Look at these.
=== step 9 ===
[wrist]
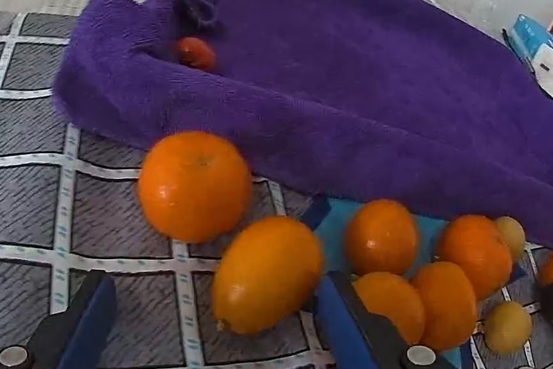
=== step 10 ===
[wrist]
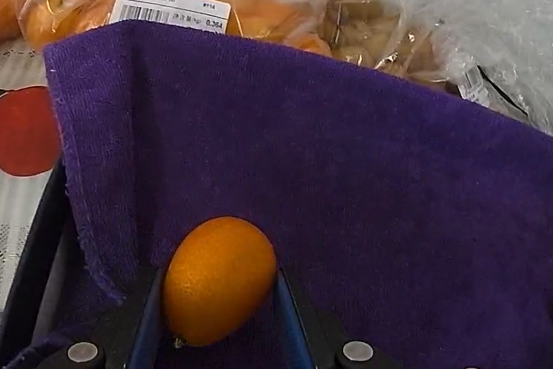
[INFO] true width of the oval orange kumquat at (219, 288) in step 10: 40 millimetres.
